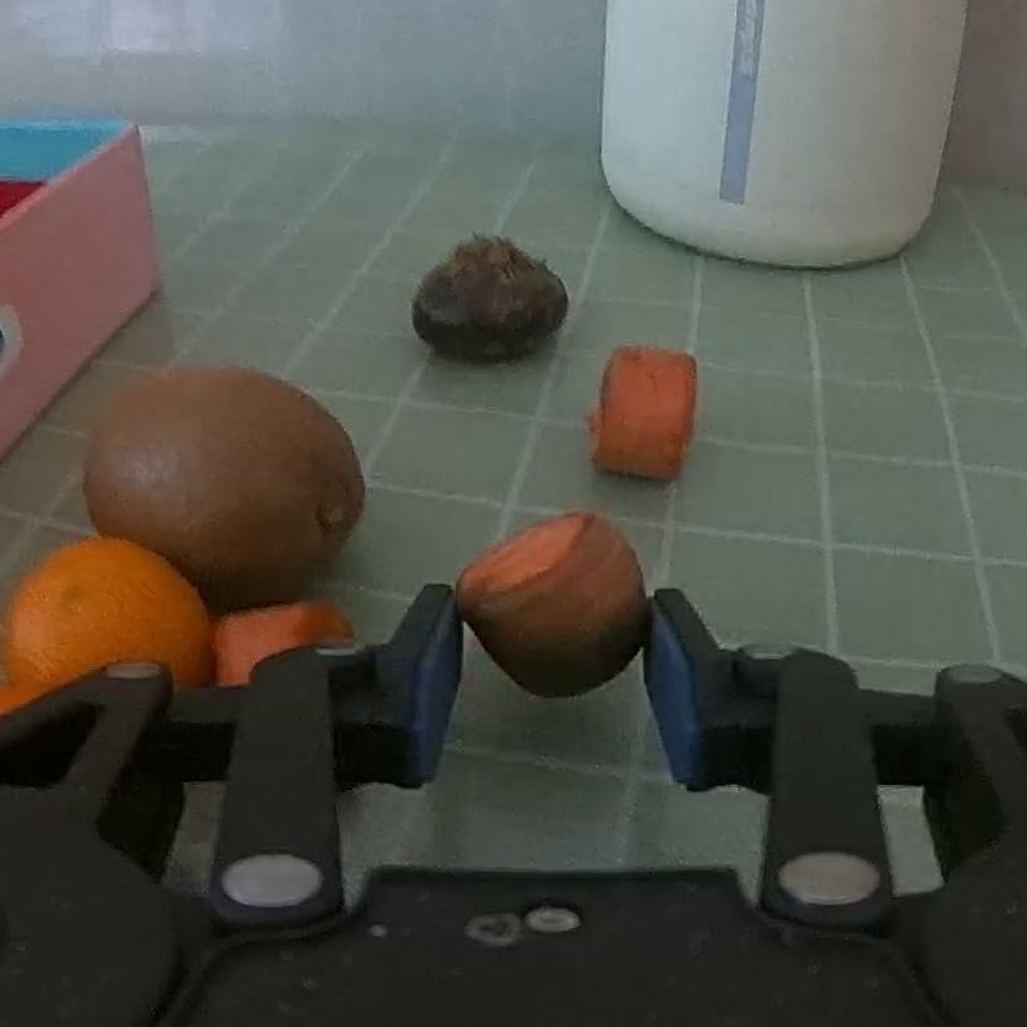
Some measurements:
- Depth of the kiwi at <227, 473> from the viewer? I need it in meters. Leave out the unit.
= 0.167
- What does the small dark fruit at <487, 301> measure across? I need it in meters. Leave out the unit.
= 0.037
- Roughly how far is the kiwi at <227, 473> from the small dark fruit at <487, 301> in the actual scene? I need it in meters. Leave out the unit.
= 0.107
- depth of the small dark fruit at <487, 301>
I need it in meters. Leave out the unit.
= 0.257
